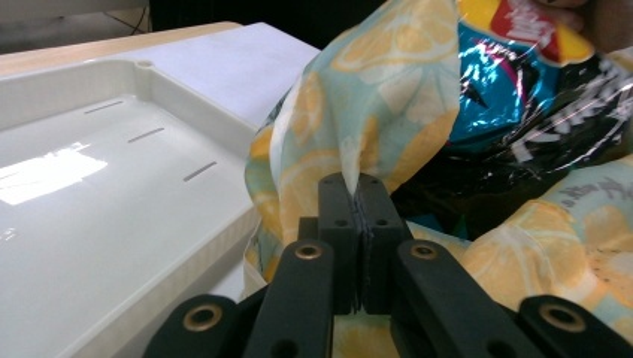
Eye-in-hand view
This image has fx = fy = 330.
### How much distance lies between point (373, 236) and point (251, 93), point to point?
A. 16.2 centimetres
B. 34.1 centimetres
B

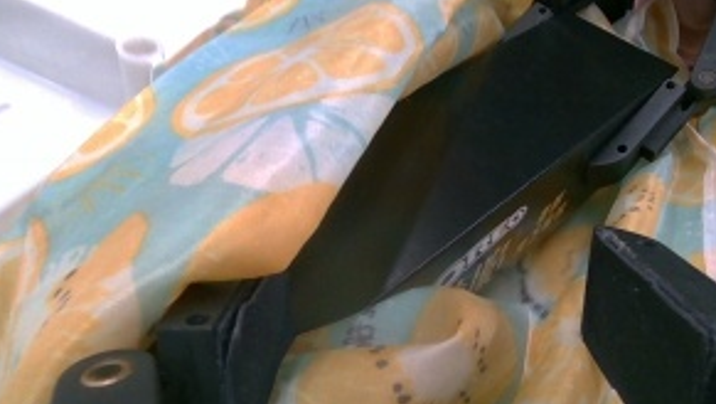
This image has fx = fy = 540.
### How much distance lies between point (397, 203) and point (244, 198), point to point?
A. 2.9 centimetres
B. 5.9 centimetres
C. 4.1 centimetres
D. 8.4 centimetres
B

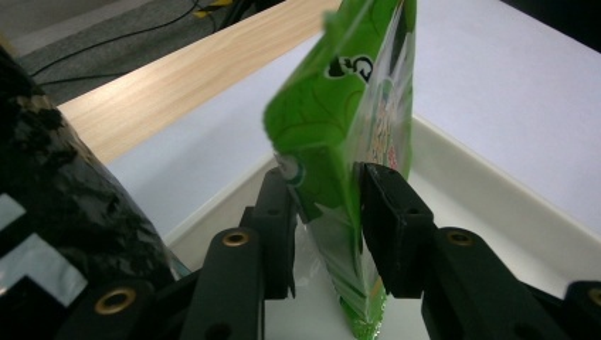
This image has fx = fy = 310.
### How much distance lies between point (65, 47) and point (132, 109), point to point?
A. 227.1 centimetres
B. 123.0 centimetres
B

